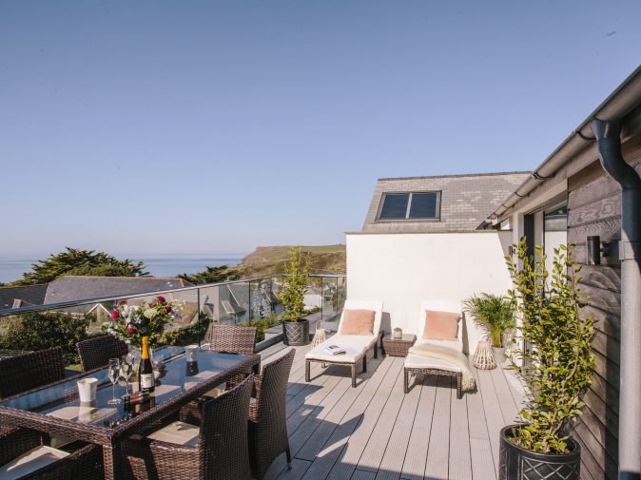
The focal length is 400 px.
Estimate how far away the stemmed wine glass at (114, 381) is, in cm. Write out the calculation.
Edge pixels: (113, 358), (115, 403)
Physical span ~ 29.0 cm
Span in the image = sqrt((115 - 113)**2 + (403 - 358)**2) = 45 px
Distance from the camera = focal length * physical span / span in the image = 400 * 29.0 / 45 = 257.8 cm
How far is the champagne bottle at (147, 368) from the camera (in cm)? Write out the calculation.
Edge pixels: (145, 336), (147, 393)
Physical span ~ 39.0 cm
Span in the image = sqrt((147 - 145)**2 + (393 - 336)**2) = 57 px
Distance from the camera = focal length * physical span / span in the image = 400 * 39.0 / 57 = 273.7 cm
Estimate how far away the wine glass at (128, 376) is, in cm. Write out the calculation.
Edge pixels: (126, 354), (129, 394)
Physical span ~ 25.0 cm
Span in the image = sqrt((129 - 126)**2 + (394 - 354)**2) = 40 px
Distance from the camera = focal length * physical span / span in the image = 400 * 25.0 / 40 = 250.0 cm
